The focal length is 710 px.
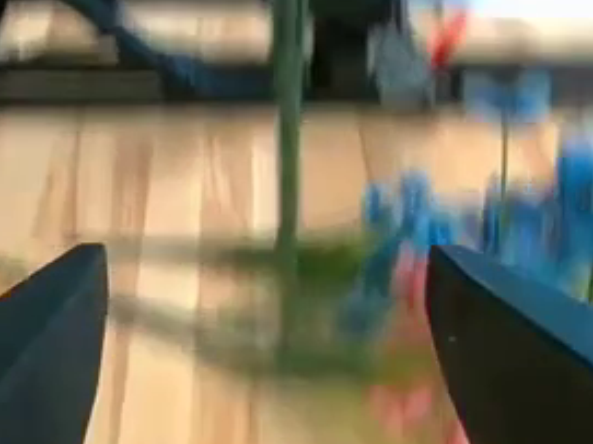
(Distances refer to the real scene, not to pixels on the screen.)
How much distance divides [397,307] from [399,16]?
27.1 cm

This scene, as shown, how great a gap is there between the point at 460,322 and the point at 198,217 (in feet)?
1.566

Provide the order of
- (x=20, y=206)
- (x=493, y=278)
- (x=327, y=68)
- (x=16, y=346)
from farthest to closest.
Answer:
(x=327, y=68), (x=20, y=206), (x=493, y=278), (x=16, y=346)

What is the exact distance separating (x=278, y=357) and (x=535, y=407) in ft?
1.340

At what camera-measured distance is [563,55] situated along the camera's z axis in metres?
0.709

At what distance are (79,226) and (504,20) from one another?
49.5 centimetres

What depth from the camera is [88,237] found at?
1.786ft

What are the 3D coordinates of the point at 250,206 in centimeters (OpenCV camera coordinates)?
(-3.8, -1.3, 57.6)

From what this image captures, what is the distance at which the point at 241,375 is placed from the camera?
47.6cm

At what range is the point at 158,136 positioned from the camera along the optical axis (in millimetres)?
627

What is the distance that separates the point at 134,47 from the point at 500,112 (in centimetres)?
33.9

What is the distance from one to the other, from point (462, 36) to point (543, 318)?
2.273 ft

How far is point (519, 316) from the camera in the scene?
0.280ft

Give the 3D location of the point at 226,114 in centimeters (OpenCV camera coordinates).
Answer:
(-6.6, -10.0, 65.1)

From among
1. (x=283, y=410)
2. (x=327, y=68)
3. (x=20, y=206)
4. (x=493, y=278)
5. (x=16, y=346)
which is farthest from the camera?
(x=327, y=68)

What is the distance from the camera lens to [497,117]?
2.201 feet

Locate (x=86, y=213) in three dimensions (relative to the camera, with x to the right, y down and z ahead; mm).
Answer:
(-170, -7, 560)

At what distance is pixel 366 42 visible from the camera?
636 millimetres

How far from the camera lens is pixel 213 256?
0.539m

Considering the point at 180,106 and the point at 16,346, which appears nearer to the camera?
the point at 16,346

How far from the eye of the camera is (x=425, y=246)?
494 mm

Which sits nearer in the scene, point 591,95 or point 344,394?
point 344,394

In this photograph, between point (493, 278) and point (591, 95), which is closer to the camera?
point (493, 278)
